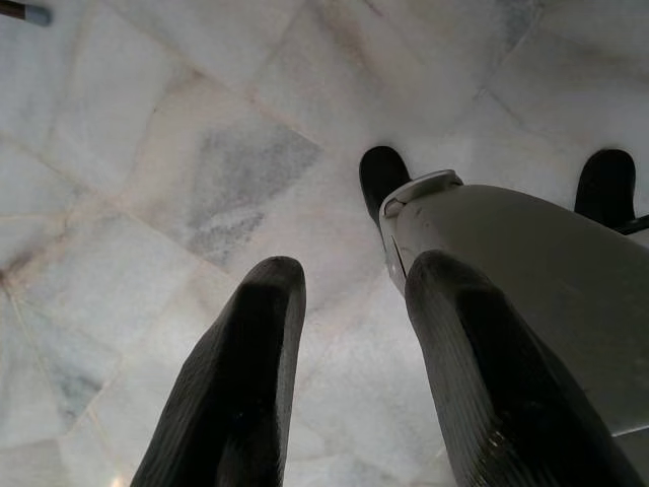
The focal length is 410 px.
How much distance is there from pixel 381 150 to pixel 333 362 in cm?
35.2

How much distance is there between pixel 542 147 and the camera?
0.603 m

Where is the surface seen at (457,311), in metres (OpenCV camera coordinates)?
(0.022, 0.012, 0.071)

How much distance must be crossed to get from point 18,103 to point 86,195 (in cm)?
17.9

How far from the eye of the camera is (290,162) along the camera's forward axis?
0.639m

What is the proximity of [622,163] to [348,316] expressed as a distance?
0.460 m

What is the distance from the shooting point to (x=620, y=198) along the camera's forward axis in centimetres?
58.5

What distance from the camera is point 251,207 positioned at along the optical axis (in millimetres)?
656

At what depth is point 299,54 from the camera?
2.005 feet

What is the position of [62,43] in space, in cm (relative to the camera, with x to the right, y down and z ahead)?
(-41.4, -31.2, 64.3)

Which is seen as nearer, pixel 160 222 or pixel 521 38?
pixel 521 38

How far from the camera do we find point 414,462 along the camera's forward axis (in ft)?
2.317

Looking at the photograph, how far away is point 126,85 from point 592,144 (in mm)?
710

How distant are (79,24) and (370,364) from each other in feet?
2.319

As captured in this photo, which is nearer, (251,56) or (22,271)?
(251,56)

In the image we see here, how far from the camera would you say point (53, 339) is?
2.418ft

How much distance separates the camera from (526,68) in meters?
0.588

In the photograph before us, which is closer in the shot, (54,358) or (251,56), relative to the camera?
(251,56)

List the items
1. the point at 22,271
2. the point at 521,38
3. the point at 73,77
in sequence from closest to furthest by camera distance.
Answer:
the point at 521,38
the point at 73,77
the point at 22,271

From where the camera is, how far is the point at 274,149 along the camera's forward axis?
0.638 metres

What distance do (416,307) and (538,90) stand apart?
0.617m

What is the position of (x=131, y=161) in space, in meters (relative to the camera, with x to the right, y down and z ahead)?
(-0.315, -0.130, 0.664)

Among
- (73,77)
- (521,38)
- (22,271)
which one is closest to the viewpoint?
(521,38)
